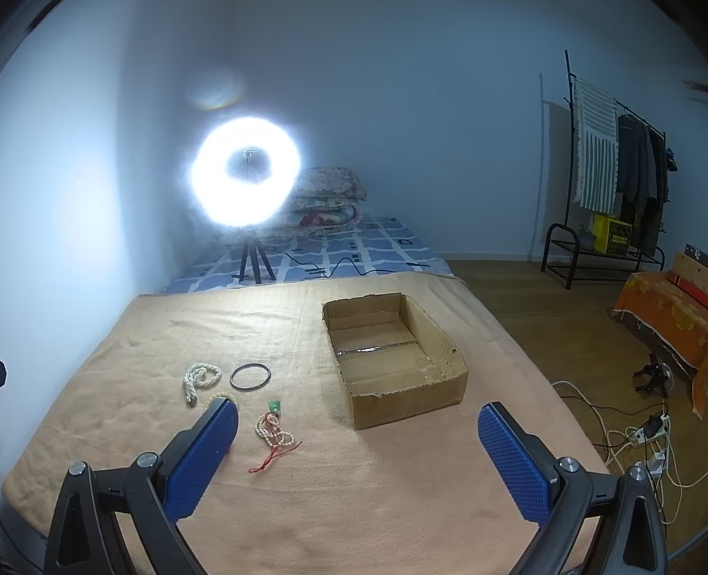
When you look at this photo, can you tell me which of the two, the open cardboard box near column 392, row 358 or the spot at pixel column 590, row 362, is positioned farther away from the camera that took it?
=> The spot at pixel column 590, row 362.
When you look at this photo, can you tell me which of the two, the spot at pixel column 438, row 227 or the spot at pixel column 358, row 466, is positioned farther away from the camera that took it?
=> The spot at pixel column 438, row 227.
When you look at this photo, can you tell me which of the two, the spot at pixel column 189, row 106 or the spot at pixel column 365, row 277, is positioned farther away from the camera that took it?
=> The spot at pixel column 189, row 106.
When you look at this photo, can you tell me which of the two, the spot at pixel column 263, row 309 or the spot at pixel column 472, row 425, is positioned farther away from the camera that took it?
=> The spot at pixel column 263, row 309.
